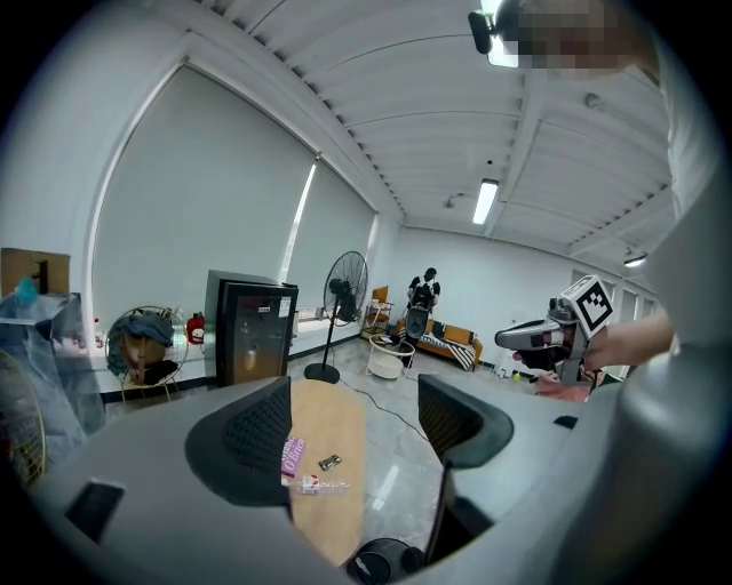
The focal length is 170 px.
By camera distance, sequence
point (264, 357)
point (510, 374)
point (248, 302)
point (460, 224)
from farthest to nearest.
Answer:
point (460, 224) → point (510, 374) → point (264, 357) → point (248, 302)

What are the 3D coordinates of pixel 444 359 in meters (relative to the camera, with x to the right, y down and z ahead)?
(1.588, 1.285, 3.043)

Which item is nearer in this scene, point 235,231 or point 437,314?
point 235,231

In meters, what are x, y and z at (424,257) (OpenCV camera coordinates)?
(1.386, -0.794, 3.659)

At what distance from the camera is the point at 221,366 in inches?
22.85

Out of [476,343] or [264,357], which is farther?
[476,343]

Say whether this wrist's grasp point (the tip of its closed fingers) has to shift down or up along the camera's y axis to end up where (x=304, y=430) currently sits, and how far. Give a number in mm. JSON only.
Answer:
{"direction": "down", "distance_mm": 573}

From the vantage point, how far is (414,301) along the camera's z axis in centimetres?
249.3

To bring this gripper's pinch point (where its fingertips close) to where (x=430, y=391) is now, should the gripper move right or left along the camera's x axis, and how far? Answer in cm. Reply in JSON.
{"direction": "right", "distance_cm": 2.6}

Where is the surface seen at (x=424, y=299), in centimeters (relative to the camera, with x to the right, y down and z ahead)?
(92.2, 9.8, 245.7)

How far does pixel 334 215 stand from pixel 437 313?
9.220 feet

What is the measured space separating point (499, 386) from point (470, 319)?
1.435 metres

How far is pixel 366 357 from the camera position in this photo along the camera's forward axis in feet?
8.473

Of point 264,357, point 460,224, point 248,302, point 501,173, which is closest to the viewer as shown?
point 248,302

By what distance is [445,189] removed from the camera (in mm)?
2329

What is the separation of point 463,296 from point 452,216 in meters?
1.674

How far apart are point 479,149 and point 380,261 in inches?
95.96

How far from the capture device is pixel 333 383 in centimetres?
170.5

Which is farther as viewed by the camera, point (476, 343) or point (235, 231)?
point (476, 343)

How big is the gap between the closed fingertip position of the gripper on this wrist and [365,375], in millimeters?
2184

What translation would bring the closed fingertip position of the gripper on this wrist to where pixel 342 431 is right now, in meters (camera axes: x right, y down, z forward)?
(-0.102, 0.608, 0.583)

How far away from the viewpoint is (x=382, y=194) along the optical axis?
2722mm

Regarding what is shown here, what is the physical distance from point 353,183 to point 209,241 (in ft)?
6.705

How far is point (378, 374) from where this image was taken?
2.034m

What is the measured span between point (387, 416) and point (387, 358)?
894 millimetres

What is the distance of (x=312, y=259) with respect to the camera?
2.144 metres

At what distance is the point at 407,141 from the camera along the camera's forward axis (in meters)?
1.591
